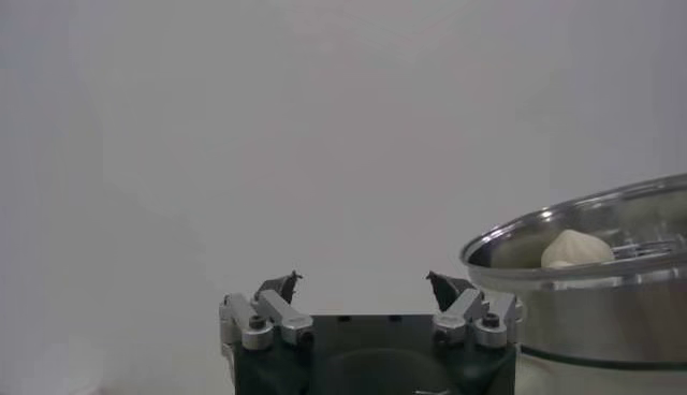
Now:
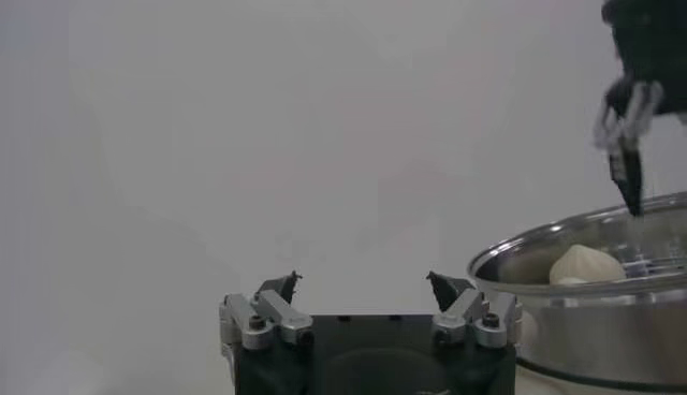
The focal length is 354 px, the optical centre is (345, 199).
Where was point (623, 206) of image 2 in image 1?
[612, 191]
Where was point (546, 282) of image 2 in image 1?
[538, 266]
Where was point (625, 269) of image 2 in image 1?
[614, 253]
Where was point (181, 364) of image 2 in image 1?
[176, 354]
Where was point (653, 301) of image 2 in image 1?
[639, 281]
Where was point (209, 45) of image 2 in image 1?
[197, 32]
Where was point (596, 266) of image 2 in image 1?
[586, 250]
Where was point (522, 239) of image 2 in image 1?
[514, 226]
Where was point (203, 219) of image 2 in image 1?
[195, 209]
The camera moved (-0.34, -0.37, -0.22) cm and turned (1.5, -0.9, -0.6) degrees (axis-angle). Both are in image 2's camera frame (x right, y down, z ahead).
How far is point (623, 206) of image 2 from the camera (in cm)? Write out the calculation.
Match in image 1: (612, 191)
Lens distortion: small
Without the rotation = (612, 191) rotated by (-1.5, 0.9, 0.6) degrees = (621, 203)
Shift in y = 203 - 206 = -3 px, too small to triangulate
Estimated depth ~ 42.6 cm
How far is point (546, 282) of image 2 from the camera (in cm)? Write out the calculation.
Match in image 1: (538, 266)
Lens distortion: small
Without the rotation = (538, 266) rotated by (-1.5, 0.9, 0.6) degrees = (546, 278)
Shift in y = 278 - 282 = -4 px, too small to triangulate
Estimated depth ~ 43.6 cm
